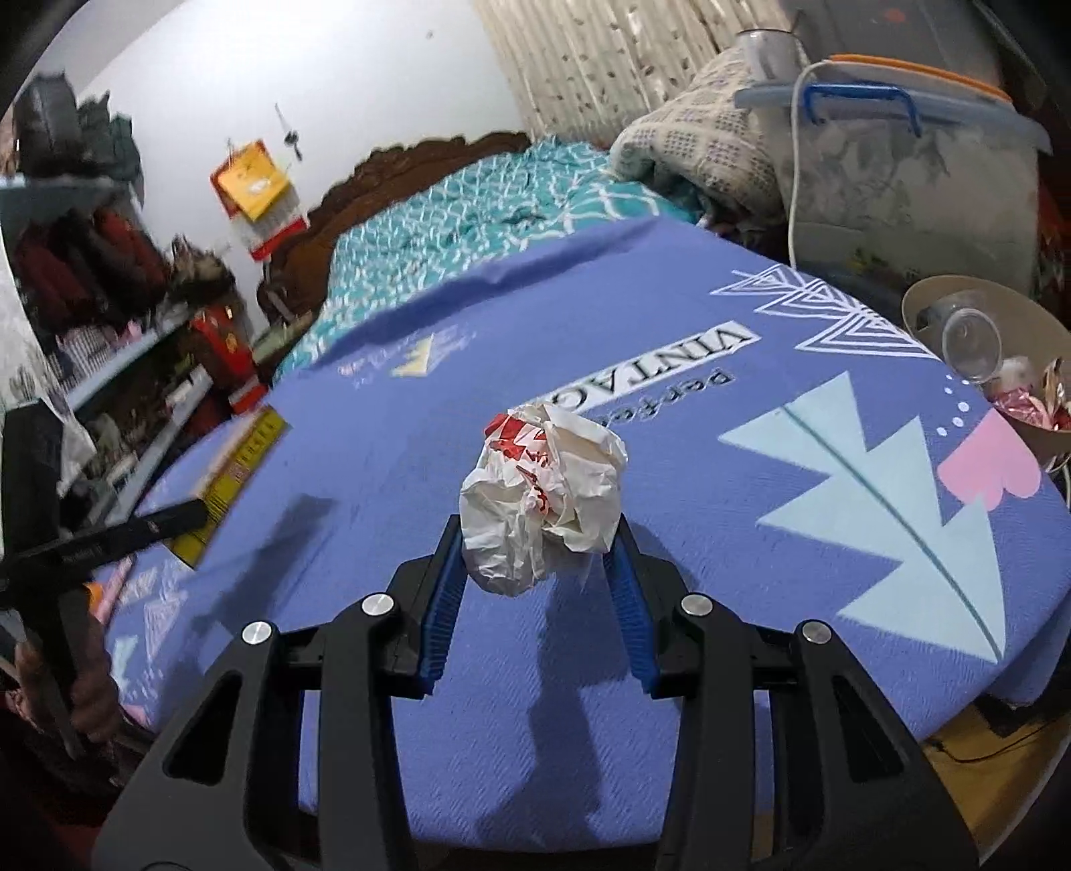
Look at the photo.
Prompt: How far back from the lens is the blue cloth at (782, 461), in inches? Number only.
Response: 6.0

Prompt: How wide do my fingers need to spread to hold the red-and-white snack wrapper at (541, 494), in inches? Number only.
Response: 1.7

